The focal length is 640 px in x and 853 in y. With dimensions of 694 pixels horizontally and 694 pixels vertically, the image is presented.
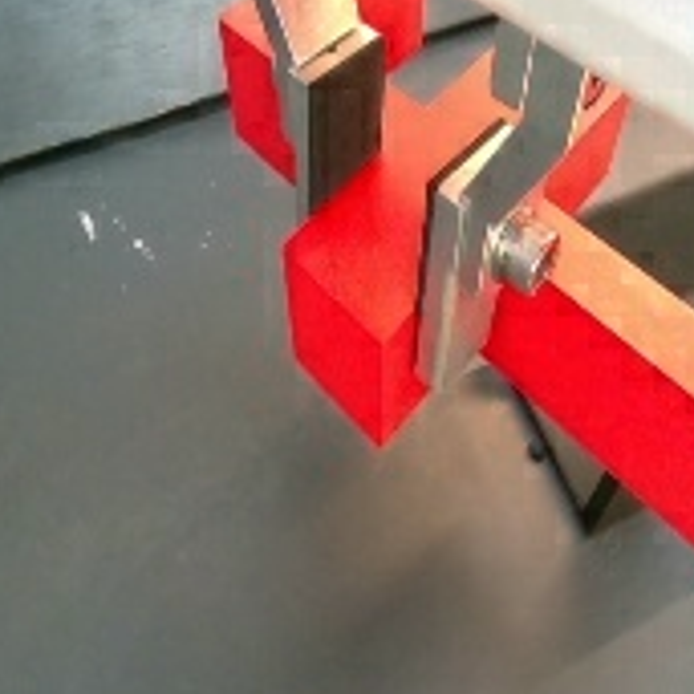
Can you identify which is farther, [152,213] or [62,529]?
[152,213]

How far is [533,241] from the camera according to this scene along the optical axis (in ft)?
0.41

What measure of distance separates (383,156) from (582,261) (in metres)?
0.05

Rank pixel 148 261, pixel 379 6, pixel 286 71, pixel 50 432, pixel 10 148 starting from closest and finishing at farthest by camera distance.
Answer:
pixel 286 71
pixel 379 6
pixel 50 432
pixel 148 261
pixel 10 148

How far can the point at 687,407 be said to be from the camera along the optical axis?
13.3 centimetres

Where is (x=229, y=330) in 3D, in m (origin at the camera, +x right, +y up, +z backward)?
(-0.051, 0.005, -0.280)

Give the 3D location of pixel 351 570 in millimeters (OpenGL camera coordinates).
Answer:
(2, -62, -229)

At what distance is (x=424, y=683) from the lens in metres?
0.21

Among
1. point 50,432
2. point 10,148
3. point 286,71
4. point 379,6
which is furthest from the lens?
point 10,148

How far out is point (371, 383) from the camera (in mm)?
151

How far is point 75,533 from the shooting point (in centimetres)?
23.4

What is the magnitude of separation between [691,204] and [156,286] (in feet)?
0.78

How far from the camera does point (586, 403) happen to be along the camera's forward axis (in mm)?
152

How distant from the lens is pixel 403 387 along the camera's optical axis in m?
0.15

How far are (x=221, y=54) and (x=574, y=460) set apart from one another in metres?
0.23

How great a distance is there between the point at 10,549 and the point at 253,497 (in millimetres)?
91

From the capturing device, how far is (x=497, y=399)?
0.872ft

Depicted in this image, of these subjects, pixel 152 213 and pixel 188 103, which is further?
pixel 188 103

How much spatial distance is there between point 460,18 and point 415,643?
0.28 m

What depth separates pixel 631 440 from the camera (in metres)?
0.15

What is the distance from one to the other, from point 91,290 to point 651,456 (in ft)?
0.78

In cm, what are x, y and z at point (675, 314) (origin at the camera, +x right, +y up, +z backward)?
(7.3, 0.5, -14.1)

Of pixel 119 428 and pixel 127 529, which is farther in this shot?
pixel 119 428
